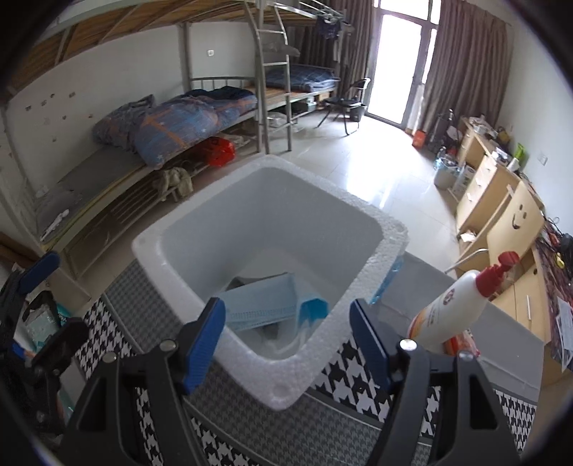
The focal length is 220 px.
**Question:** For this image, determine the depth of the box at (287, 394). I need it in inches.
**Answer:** approximately 3.8 inches

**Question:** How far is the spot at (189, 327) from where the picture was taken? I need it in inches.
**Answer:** approximately 3.3 inches

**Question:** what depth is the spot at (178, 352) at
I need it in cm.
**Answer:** approximately 6.8 centimeters

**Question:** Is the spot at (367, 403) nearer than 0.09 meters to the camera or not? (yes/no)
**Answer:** no

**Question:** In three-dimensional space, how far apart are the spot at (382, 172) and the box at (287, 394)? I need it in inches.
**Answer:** approximately 86.8 inches

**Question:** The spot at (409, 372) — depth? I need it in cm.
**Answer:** approximately 5.6 centimeters

